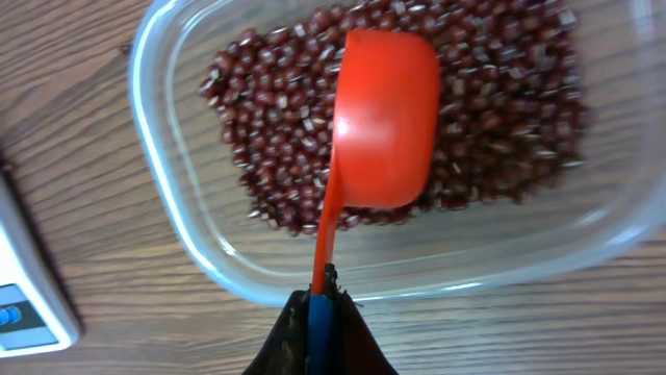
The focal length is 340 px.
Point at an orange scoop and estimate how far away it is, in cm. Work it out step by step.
Pixel: (387, 95)
Endpoints: (331, 160), (426, 172)
Apparent span = √((426 - 331)² + (172 - 160)²) = 96 px
Actual span ≈ 2.9 cm
Distance from the camera = focal length × actual span / apparent span = 340 × 2.9 / 96 = 10.3 cm
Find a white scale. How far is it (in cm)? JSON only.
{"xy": [40, 327], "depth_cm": 24.6}
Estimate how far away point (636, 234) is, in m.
0.15
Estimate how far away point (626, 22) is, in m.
0.14
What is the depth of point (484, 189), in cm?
12.8
